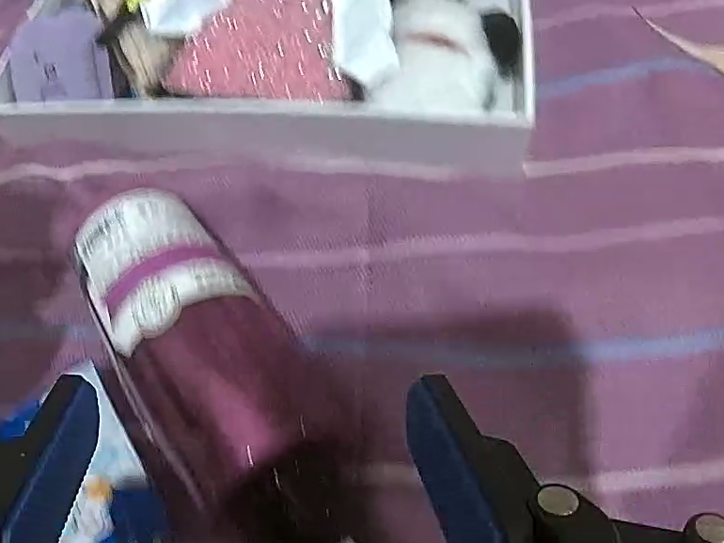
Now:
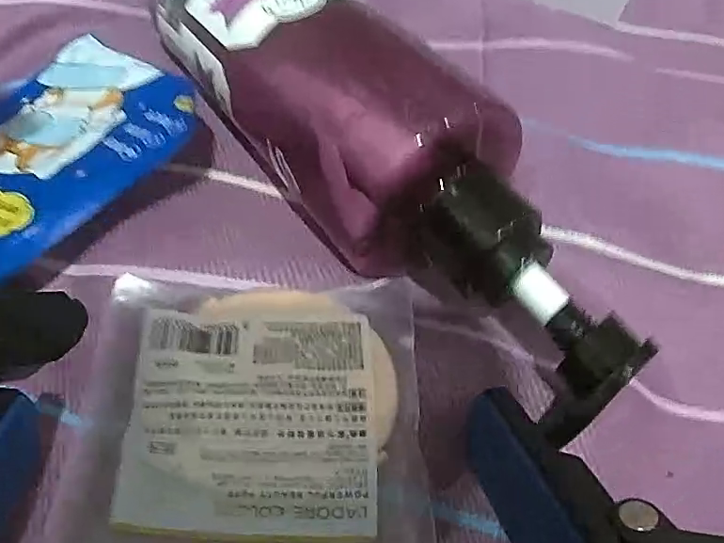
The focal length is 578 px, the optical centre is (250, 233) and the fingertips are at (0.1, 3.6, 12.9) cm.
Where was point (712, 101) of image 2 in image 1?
[617, 266]
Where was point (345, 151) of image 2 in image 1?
[197, 453]
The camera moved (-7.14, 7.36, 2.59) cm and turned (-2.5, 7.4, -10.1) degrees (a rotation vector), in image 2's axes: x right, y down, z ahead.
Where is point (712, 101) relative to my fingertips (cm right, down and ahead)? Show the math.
In image 1: (617, 266)
Lens distortion: too large to triangulate
Depth by eye: about 16.3 cm
Right of the camera: about 17.5 cm
Down from the camera: about -5.0 cm
Offset = (right, down, depth) - fingertips = (17.5, -5.0, 16.3) - (0.1, 3.6, 12.9) = (17.4, -8.6, 3.4) cm
Between the fingers? no
